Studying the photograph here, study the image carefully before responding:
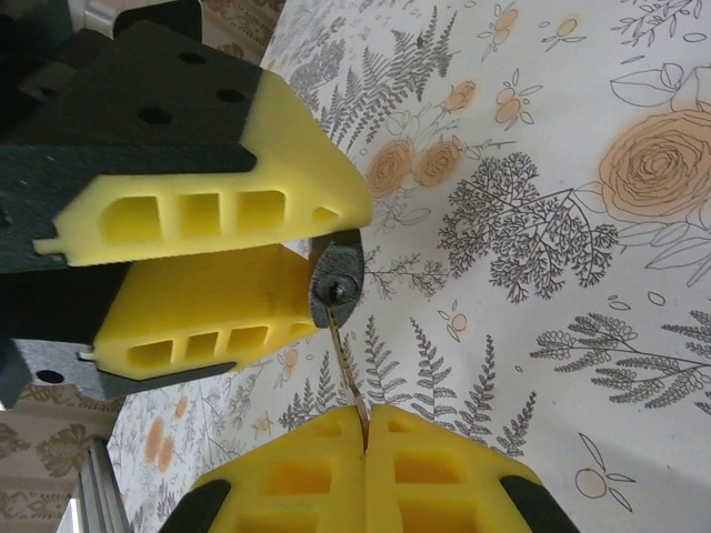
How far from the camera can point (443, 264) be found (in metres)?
0.200

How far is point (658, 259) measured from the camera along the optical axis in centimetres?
13.3

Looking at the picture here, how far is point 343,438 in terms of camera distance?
3.02 inches

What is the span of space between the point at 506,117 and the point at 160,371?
0.587ft

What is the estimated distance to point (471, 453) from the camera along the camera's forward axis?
0.071 m

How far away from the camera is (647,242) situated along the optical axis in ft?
0.449

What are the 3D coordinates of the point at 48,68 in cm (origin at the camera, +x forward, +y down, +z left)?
(8.6, -4.0, 6.2)

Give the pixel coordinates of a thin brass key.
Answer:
(347, 368)

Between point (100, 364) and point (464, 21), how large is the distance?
0.258m

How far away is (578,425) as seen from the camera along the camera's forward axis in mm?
134

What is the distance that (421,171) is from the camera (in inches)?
9.27

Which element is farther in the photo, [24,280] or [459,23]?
[459,23]

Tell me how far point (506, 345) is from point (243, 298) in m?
0.100

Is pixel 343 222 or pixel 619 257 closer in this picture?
pixel 343 222

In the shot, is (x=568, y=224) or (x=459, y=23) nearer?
(x=568, y=224)

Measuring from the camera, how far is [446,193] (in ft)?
0.705

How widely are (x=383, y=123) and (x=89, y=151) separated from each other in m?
0.237

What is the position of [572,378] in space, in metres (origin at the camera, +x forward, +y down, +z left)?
(0.140, 0.036, -0.069)
